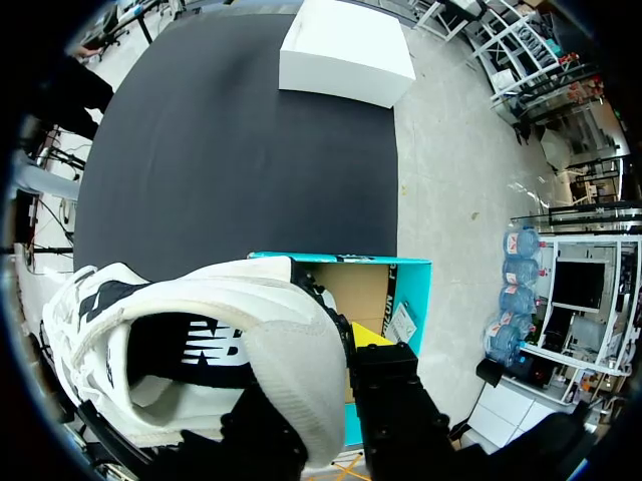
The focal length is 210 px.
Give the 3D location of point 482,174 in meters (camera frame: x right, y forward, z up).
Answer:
(1.416, 1.605, 0.699)

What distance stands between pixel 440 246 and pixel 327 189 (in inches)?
50.81

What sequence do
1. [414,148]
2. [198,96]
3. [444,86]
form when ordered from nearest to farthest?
[198,96] → [414,148] → [444,86]

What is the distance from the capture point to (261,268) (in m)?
0.12

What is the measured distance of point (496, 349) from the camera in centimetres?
145.4

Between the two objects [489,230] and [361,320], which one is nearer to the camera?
[361,320]

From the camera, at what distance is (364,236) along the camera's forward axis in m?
0.46

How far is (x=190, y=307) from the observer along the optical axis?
73mm

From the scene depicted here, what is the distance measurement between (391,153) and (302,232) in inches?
11.70

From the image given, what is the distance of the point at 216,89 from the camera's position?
0.37 m

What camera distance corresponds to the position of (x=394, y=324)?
415 millimetres

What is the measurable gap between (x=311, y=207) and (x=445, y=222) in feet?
4.47

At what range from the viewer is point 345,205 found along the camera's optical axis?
453 millimetres

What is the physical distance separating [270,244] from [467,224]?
1.68 m

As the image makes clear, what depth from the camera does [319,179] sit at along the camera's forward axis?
0.44m

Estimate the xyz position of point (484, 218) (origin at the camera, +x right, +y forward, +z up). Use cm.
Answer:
(136.4, 159.0, 25.6)

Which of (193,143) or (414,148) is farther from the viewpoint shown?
(414,148)
